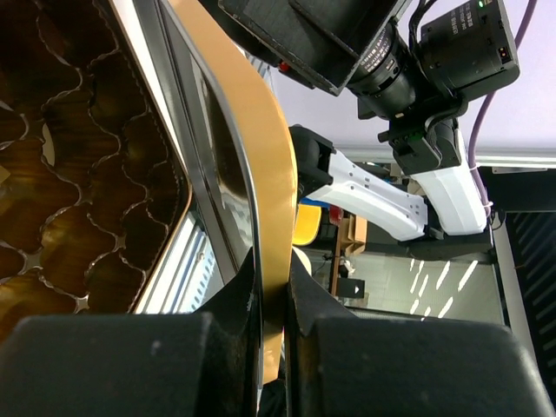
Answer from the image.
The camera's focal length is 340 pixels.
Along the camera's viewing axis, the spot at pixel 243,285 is ten centimetres out.
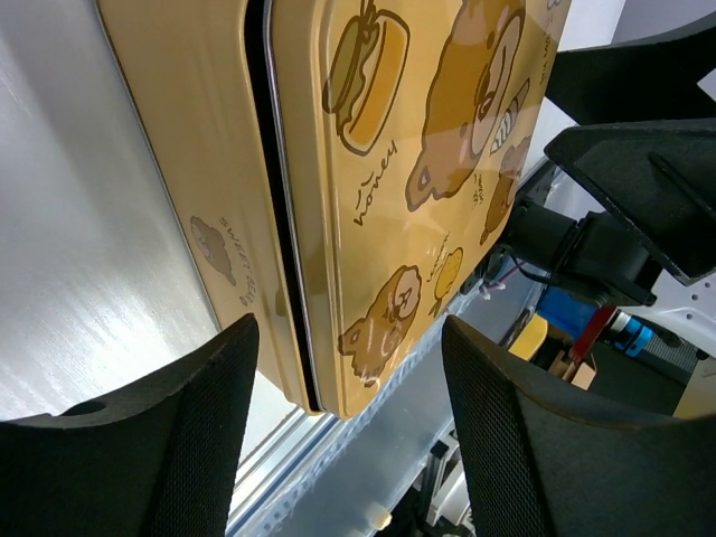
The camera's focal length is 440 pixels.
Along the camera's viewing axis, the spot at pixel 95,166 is thirteen centimetres out.
